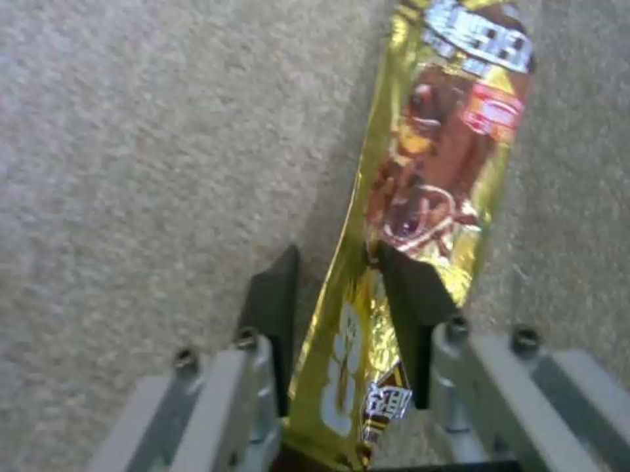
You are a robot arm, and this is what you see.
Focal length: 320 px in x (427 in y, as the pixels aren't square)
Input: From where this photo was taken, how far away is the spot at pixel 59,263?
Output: About 10.9 cm
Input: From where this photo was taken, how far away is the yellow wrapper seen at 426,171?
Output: About 12.7 cm
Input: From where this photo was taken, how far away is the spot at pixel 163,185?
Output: About 12.0 cm
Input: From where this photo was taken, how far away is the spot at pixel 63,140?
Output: About 11.6 cm
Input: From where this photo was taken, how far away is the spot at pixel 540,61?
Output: About 17.9 cm
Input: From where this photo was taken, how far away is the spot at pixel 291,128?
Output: About 13.6 cm
